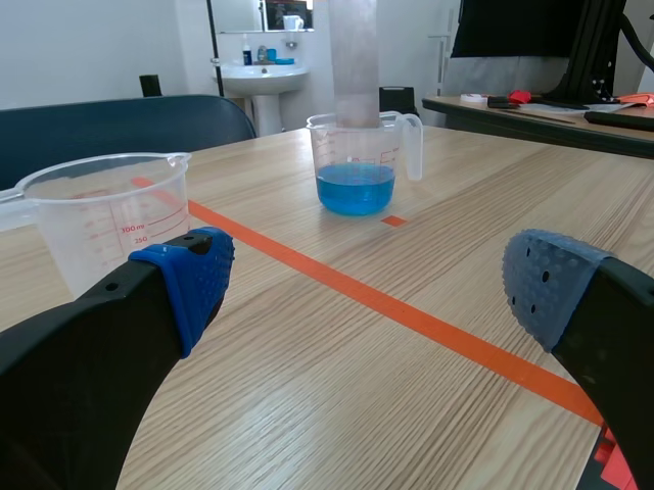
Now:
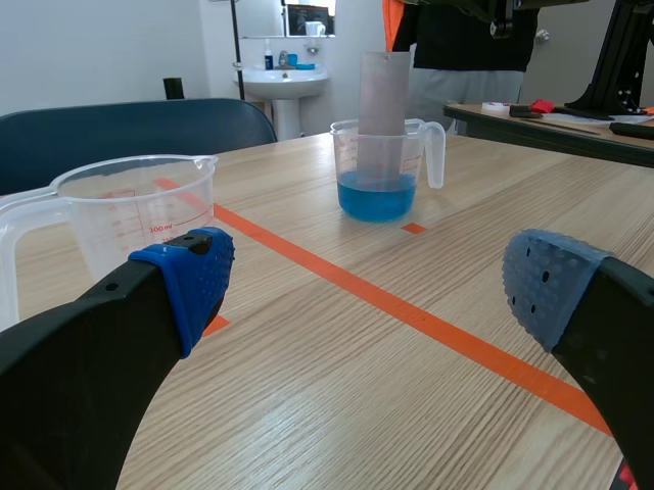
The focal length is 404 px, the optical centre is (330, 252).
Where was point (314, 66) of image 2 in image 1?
[293, 61]
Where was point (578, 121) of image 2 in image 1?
[554, 111]
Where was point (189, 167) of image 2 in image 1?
[163, 165]
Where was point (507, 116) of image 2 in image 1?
[485, 108]
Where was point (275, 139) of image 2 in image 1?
[254, 135]
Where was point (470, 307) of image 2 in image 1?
[449, 298]
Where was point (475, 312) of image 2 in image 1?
[454, 303]
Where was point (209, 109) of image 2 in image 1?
[186, 106]
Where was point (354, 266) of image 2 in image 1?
[333, 261]
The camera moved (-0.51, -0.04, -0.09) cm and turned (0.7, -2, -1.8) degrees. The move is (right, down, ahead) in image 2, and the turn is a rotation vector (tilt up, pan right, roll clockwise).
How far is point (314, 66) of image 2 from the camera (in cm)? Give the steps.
In image 1: (293, 61)
Lens distortion: small
Corrected for the turn = (293, 61) rotated by (-0.7, 2, 1.8) degrees = (313, 67)
Disparity in x = 313 - 314 = -1 px, too small to triangulate
Depth by eye: about 248.1 cm
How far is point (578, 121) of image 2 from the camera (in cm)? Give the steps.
In image 1: (554, 111)
Lens distortion: small
Corrected for the turn = (554, 111) rotated by (-0.7, 2, 1.8) degrees = (576, 121)
Disparity in x = 576 - 578 = -2 px, too small to triangulate
Depth by eye: about 85.1 cm
